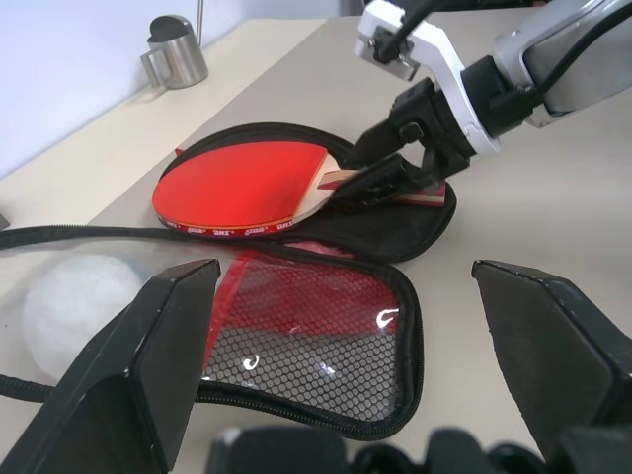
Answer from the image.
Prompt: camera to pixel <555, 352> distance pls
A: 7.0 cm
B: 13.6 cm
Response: A

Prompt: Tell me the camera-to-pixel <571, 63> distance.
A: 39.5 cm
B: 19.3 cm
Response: B

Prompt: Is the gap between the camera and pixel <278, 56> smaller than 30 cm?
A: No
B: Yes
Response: A

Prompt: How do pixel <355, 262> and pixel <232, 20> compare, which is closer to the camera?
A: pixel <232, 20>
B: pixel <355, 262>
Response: B

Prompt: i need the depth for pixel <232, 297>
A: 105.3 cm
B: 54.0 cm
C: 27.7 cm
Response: C

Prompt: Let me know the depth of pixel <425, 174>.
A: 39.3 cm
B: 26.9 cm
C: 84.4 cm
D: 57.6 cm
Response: B

